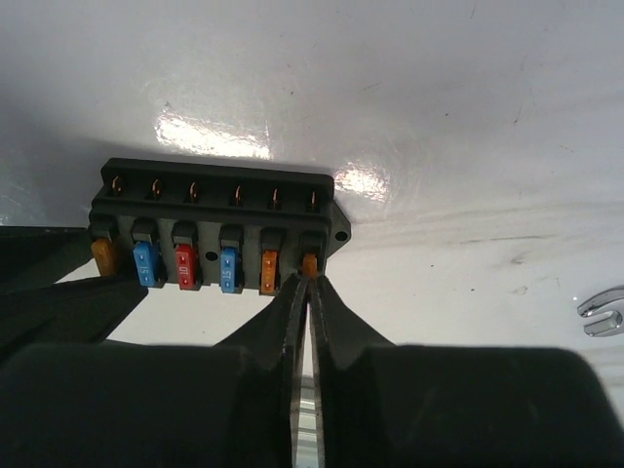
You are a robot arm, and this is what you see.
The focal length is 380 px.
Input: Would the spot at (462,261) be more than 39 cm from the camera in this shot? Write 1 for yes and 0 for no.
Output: 0
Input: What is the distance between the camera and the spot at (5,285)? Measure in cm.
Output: 15.7
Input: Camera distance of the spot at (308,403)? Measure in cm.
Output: 28.4
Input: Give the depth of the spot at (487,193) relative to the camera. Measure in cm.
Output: 16.6
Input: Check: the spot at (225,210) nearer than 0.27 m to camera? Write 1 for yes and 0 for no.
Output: 1
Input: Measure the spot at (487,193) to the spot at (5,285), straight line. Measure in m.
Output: 0.208
